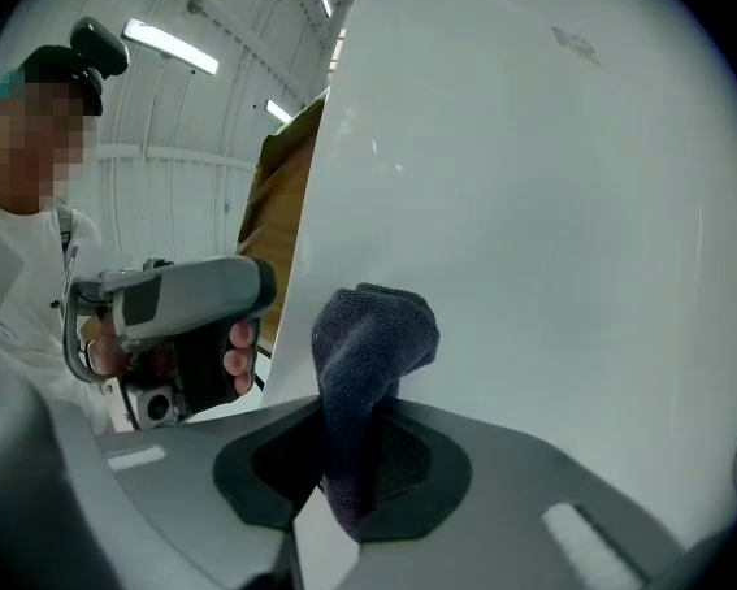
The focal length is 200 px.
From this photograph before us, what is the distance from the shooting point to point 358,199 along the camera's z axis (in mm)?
141

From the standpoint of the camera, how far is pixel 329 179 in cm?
14.0

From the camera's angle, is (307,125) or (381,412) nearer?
(381,412)

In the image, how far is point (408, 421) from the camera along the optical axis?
0.224 ft

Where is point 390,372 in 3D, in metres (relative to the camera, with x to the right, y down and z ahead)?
(0.010, 0.034, 0.083)

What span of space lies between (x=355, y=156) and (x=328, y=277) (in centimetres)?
9.9

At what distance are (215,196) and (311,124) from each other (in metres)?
3.255

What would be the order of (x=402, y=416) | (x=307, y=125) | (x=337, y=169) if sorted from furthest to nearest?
(x=307, y=125)
(x=337, y=169)
(x=402, y=416)

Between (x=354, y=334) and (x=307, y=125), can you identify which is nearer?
(x=354, y=334)

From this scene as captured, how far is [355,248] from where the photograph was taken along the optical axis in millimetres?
147

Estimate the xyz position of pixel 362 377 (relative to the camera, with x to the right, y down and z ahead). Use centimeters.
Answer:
(-0.2, 3.5, 7.9)

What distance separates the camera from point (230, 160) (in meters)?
2.177

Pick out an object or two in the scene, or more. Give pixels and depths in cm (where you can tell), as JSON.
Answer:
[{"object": "cloth", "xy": [369, 347], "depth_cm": 8.3}, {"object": "tub wall", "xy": [559, 230]}]

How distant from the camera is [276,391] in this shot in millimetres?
151

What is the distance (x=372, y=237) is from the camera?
14.5 centimetres

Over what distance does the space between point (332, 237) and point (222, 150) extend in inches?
137.85

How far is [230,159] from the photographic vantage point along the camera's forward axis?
2.164 metres

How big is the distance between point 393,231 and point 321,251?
0.057m
